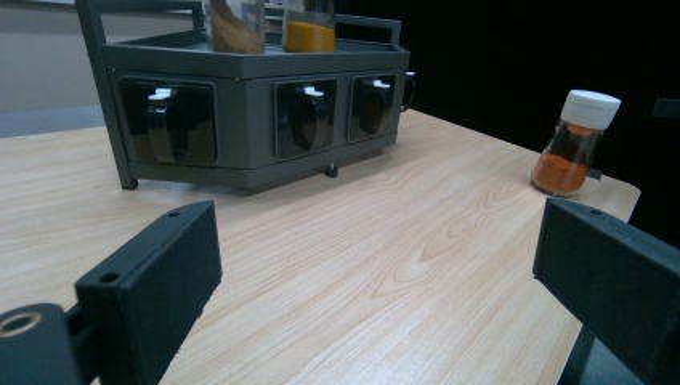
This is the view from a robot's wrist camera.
Looking through the camera, the jar at (574, 143) is about 18.3 in away.
Looking through the camera, the surface at (599, 356) is about 9.8 in away.
Looking through the camera, the surface at (589, 348) is about 10.1 in away.
Looking through the camera, the surface at (84, 254) is about 11.3 in away.
Looking through the camera, the surface at (595, 124) is about 17.5 in away.
